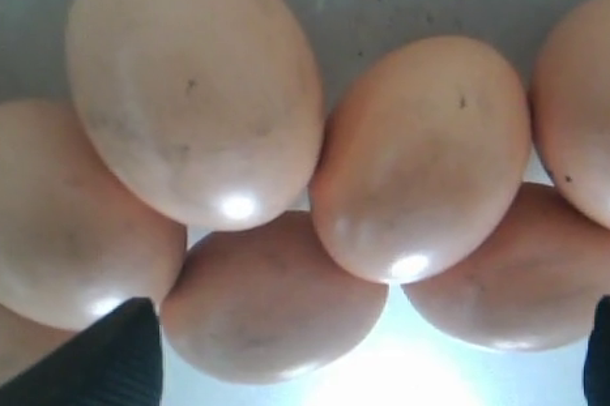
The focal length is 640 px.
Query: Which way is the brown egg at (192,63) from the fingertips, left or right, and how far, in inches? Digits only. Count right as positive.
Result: -1.1
